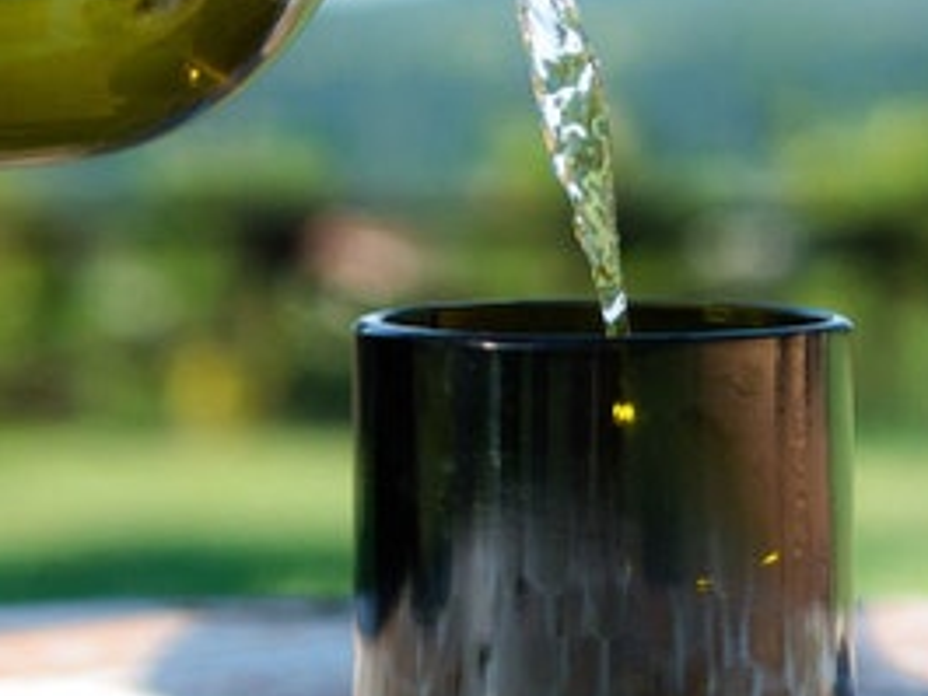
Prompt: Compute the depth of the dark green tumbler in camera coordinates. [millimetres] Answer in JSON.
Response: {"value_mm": 534}

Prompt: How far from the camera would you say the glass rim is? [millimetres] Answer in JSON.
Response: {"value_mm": 603}

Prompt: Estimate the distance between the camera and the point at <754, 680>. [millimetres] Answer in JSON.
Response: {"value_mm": 542}

